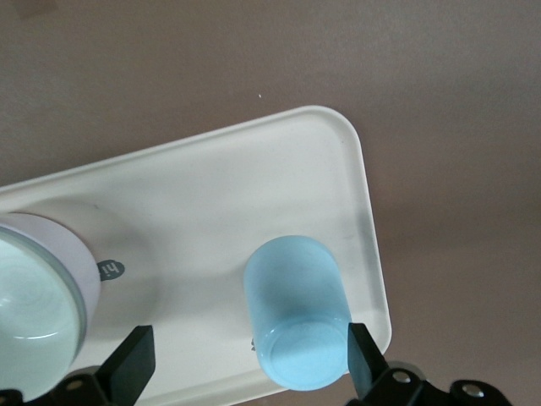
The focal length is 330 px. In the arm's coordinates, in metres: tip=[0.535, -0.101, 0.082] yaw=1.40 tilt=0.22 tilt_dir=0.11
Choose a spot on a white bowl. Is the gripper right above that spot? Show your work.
White bowl: pixel (41, 304)
Spot straight below the gripper: (251, 258)
Offset right in the image ≈ -0.150 m
Offset up in the image ≈ -0.024 m
Image right, in the arm's axes = (cos(yaw), sin(yaw)) = (cos(1.40), sin(1.40)) = (0.170, 0.985)
Image up, in the arm's axes = (-sin(yaw), cos(yaw)) = (-0.985, 0.170)
Move = offset right × image right + offset up × image up = -0.150 × (0.170, 0.985) + (-0.024) × (-0.985, 0.170) = (-0.002, -0.152) m
New position = tip + move = (0.535, -0.101) + (-0.002, -0.152) = (0.533, -0.253) m
Distance to move = √((-0.002)² + (-0.152)²) = 0.152 m
Lined up (within 0.02 m)? 0.152 ≥ 0.02, so no
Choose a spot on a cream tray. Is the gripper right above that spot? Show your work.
Cream tray: pixel (360, 168)
Spot straight below the gripper: (251, 258)
Offset right in the image ≈ 0.080 m
Offset up in the image ≈ 0.064 m
Image right, in the arm's axes = (cos(yaw), sin(yaw)) = (cos(1.40), sin(1.40)) = (0.170, 0.985)
Image up, in the arm's axes = (-sin(yaw), cos(yaw)) = (-0.985, 0.170)
Move = offset right × image right + offset up × image up = 0.080 × (0.170, 0.985) + 0.064 × (-0.985, 0.170) = (-0.049, 0.090) m
New position = tip + move = (0.535, -0.101) + (-0.049, 0.090) = (0.486, -0.011) m
Distance to move = √((-0.049)² + 0.090²) = 0.102 m
Lined up (within 0.02 m)? 0.102 ≥ 0.02, so no
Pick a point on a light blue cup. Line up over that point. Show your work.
Light blue cup: pixel (298, 310)
Spot straight below the gripper: (251, 258)
Offset right in the image ≈ 0.025 m
Offset up in the image ≈ 0.004 m
Image right, in the arm's axes = (cos(yaw), sin(yaw)) = (cos(1.40), sin(1.40)) = (0.170, 0.985)
Image up, in the arm's axes = (-sin(yaw), cos(yaw)) = (-0.985, 0.170)
Move = offset right × image right + offset up × image up = 0.025 × (0.170, 0.985) + 0.004 × (-0.985, 0.170) = (0.000, 0.025) m
New position = tip + move = (0.535, -0.101) + (0.000, 0.025) = (0.535, -0.076) m
Distance to move = √(0.000² + 0.025²) = 0.025 m
Already lined up (within 0.02 m)? 0.025 ≥ 0.02, so no
